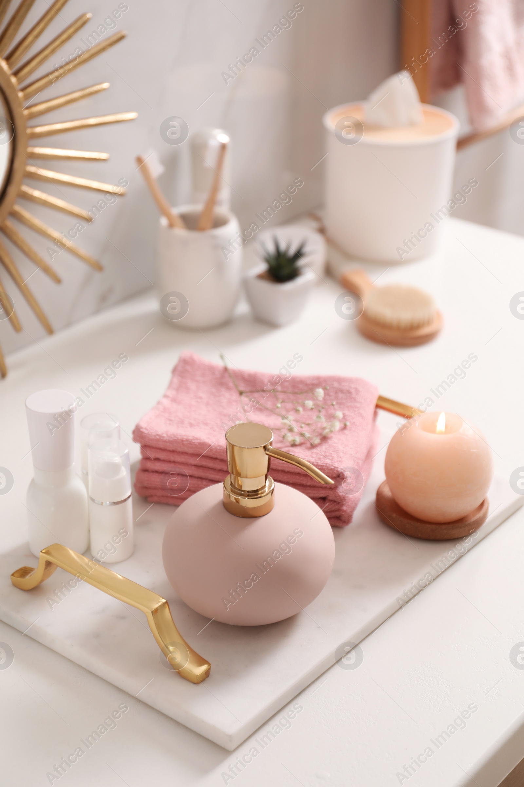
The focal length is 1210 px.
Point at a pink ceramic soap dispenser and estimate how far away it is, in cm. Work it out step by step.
Position in the image: (249, 538)
Opposite edges: (235, 625), (269, 430)
Apparent size = sqrt((269 - 235)**2 + (625 - 430)**2) = 198 px
Physical size ~ 12.4 cm
Distance = focal length * physical size / apparent size = 1210 * 12.4 / 198 = 75.8 cm
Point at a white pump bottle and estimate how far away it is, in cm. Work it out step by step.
Position in the image: (55, 474)
Opposite edges: (48, 389), (60, 543)
Apparent size = sqrt((60 - 48)**2 + (543 - 389)**2) = 154 px
Physical size ~ 10.3 cm
Distance = focal length * physical size / apparent size = 1210 * 10.3 / 154 = 80.9 cm
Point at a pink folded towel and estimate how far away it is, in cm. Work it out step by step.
Position in the image: (269, 404)
Opposite edges: (135, 428), (375, 435)
Apparent size = sqrt((375 - 135)**2 + (435 - 428)**2) = 240 px
Physical size ~ 17.5 cm
Distance = focal length * physical size / apparent size = 1210 * 17.5 / 240 = 88.2 cm
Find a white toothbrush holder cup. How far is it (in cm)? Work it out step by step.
Position in the image: (199, 269)
Opposite edges: (193, 327), (201, 206)
Apparent size = sqrt((201 - 193)**2 + (327 - 206)**2) = 121 px
Physical size ~ 11.0 cm
Distance = focal length * physical size / apparent size = 1210 * 11.0 / 121 = 110.0 cm
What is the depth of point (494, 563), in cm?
84.2
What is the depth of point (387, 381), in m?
1.04
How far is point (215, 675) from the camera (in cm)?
75.3
